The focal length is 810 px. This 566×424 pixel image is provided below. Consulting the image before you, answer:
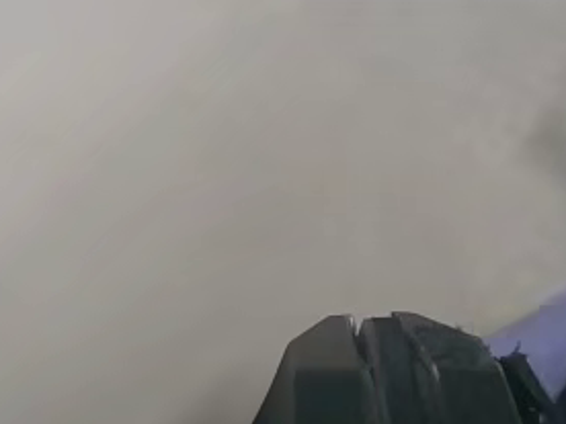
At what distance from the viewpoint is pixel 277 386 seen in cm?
7.4

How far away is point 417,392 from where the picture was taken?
70 mm

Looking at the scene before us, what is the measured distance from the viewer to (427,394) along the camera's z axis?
69mm

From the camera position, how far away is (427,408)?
0.07 meters

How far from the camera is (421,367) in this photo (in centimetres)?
7.3

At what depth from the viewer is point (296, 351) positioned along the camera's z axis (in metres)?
0.08

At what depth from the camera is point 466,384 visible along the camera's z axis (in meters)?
0.07

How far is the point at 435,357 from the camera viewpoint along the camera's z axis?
0.07 meters
